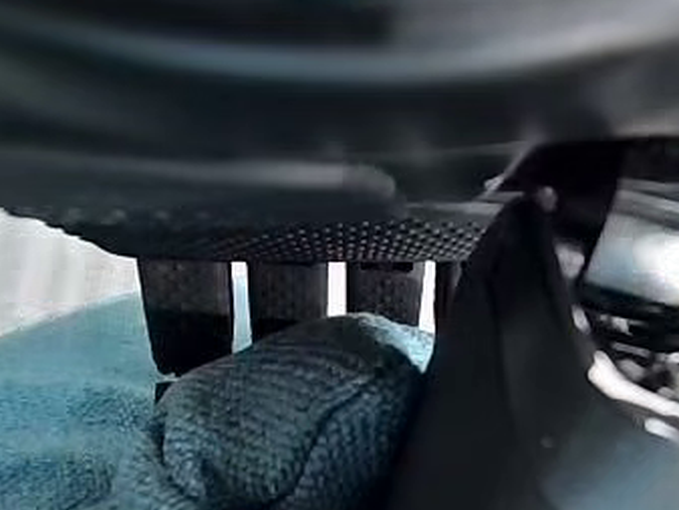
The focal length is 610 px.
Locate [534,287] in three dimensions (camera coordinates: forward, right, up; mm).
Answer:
(65, 21, -4)

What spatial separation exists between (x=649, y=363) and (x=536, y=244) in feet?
0.059

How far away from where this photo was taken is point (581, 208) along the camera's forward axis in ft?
0.231

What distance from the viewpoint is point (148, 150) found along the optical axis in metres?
0.065

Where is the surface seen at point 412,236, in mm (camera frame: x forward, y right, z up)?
(89, 11, 2)

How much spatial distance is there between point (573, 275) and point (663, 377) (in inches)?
0.61

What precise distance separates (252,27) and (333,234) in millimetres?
35

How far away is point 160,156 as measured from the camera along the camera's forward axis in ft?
0.217

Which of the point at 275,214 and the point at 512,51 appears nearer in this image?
the point at 512,51

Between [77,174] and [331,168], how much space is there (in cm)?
2.8

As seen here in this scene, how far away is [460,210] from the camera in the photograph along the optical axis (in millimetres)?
84

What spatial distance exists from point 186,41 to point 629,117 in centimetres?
4.2

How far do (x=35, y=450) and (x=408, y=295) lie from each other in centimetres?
7.2

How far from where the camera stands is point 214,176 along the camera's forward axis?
68 millimetres

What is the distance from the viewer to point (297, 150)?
0.065 metres

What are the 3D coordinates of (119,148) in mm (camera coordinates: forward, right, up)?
(65, -22, 11)

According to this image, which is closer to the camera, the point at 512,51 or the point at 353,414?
the point at 512,51

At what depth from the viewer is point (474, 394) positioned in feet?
0.228

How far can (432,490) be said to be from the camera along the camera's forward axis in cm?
7.2

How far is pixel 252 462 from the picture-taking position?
74mm
